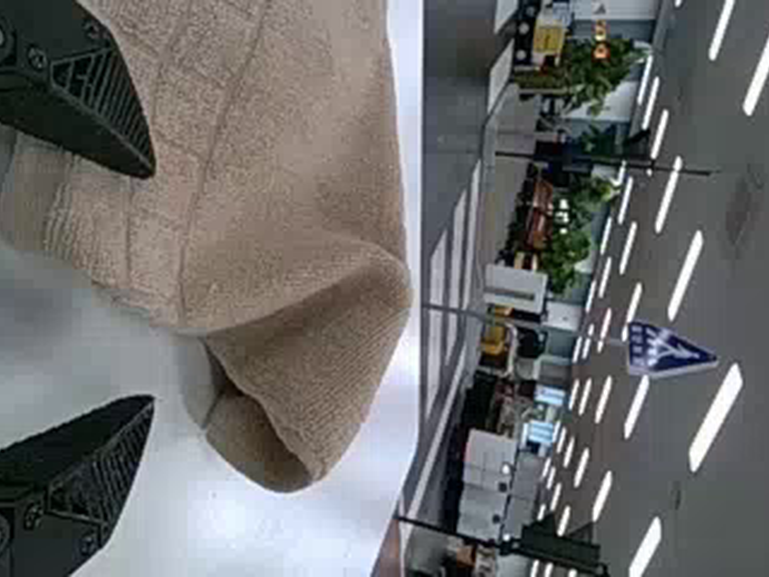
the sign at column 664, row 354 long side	0.46 metres.
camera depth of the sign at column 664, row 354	3.11 metres.
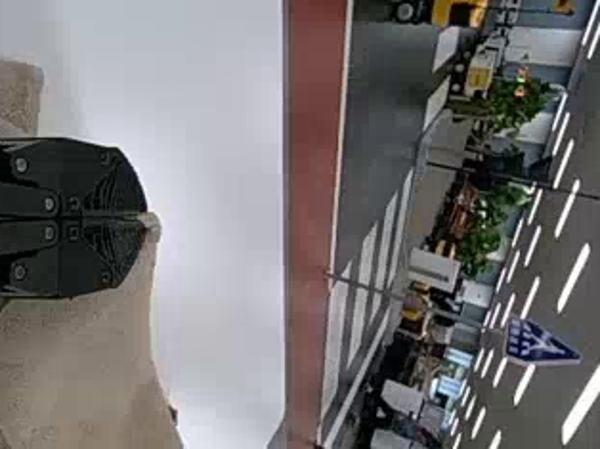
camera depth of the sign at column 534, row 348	3.05 metres.
